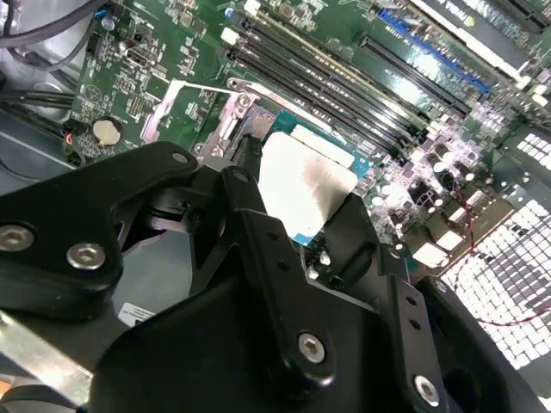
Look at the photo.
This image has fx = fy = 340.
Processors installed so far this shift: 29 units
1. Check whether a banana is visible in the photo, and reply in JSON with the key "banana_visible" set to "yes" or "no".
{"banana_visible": "no"}
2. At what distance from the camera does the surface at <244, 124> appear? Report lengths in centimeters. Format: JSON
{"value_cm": 24.8}
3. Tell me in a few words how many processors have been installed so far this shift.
29 units
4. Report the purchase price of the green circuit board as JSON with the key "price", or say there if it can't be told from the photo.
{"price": "can't tell from the photo"}
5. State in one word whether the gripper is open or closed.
Closed
